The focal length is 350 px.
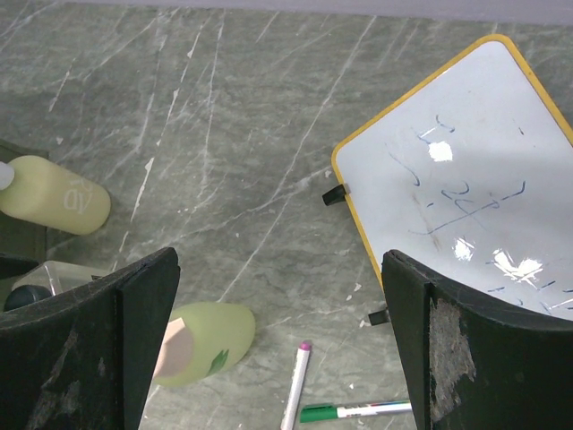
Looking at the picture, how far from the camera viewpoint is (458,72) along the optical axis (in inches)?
13.03

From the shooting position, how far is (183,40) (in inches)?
22.28

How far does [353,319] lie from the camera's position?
1.317ft

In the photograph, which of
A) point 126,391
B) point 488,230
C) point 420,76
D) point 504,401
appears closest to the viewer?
point 504,401

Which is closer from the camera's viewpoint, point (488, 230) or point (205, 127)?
point (488, 230)

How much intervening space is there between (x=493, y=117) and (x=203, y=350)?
1.067ft

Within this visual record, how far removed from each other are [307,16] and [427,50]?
0.612ft

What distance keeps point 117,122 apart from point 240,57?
216mm

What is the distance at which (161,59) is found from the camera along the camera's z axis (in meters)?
0.56

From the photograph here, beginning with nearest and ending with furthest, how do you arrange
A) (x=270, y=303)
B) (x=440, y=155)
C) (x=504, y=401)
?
(x=504, y=401)
(x=440, y=155)
(x=270, y=303)

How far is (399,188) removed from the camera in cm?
37.0

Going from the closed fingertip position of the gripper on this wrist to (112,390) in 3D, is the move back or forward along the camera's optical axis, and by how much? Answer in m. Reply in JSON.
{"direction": "back", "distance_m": 0.058}

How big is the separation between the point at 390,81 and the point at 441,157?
182 mm

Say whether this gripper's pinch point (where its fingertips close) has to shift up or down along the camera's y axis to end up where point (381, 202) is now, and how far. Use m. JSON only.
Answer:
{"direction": "up", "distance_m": 0.028}

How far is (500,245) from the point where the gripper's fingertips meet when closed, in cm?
24.2

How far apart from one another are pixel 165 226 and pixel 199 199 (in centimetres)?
6.0

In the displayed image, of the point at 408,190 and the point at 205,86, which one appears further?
the point at 205,86

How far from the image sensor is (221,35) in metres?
0.55

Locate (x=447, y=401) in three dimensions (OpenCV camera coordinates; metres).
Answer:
(0.040, 0.049, 0.090)

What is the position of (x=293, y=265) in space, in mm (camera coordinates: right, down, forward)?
(0, 65, 432)

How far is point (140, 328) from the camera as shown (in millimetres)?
108

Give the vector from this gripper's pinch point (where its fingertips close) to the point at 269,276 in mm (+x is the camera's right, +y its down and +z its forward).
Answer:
(-26, 62, 285)

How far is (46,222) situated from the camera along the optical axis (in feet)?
1.41

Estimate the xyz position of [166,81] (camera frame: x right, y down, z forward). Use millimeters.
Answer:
(-200, -207, 551)

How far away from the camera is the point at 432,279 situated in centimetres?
10.6

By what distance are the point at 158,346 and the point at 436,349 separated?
0.306 feet
